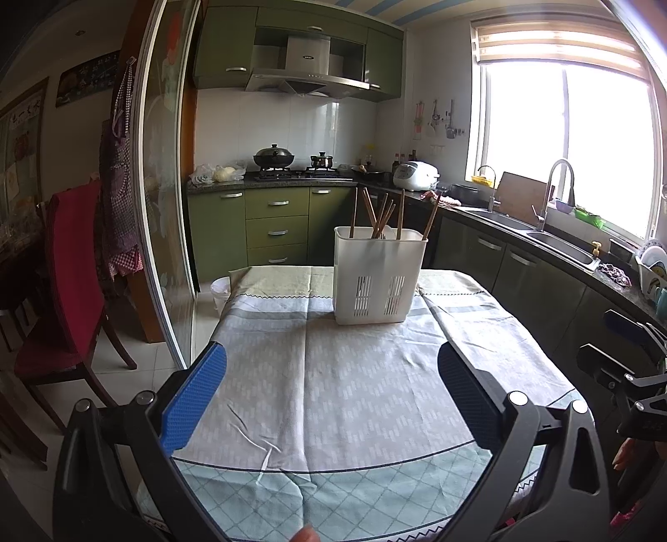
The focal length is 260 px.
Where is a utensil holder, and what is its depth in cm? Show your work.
Position in the image: (377, 275)
Endpoints: (333, 274), (418, 276)
Size in pixels = √((418 - 333)² + (276 - 274)²) = 85 px
True size ≈ 13.8 cm
Distance from the camera = focal length · true size / size in pixels = 260 · 13.8 / 85 = 42.2 cm
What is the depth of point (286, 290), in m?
0.527
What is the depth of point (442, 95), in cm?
152.2
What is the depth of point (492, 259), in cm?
95.4
